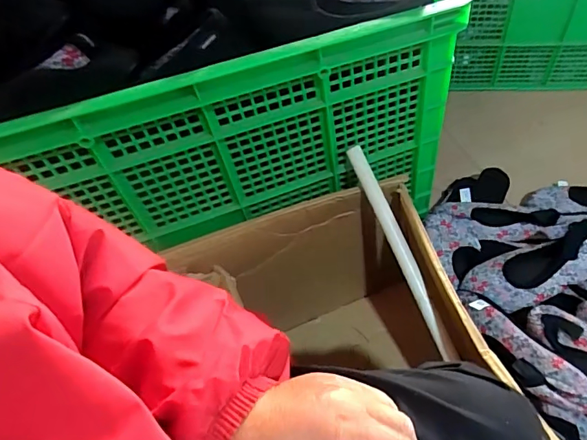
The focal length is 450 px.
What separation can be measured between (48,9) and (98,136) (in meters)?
0.168

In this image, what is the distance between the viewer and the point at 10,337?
0.202m

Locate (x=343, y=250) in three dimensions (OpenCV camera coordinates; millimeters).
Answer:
(92, 54, 806)

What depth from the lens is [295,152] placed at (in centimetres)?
68.7

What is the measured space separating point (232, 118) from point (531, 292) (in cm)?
55.1

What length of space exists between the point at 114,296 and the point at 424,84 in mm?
514

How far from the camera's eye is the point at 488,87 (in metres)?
1.226

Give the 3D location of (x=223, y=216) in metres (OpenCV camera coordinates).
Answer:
(-0.107, -0.005, 0.732)

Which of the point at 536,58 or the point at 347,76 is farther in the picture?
the point at 536,58

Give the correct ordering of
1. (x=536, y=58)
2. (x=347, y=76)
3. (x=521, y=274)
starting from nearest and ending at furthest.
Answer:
(x=347, y=76), (x=521, y=274), (x=536, y=58)

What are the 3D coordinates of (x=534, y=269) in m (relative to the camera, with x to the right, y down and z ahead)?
(0.412, 0.085, 0.736)

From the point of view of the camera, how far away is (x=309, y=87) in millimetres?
603

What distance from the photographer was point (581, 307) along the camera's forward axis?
665 mm

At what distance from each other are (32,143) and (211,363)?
0.399 metres

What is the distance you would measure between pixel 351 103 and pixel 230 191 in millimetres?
222

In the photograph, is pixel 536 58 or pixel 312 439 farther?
pixel 536 58

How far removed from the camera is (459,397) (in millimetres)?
368

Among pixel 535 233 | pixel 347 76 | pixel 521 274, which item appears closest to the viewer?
pixel 347 76

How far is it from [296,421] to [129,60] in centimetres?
47.8

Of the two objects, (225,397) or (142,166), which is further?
(142,166)

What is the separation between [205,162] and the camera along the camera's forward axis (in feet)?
2.131

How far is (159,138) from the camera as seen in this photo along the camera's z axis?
0.600 metres

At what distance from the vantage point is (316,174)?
72.9cm
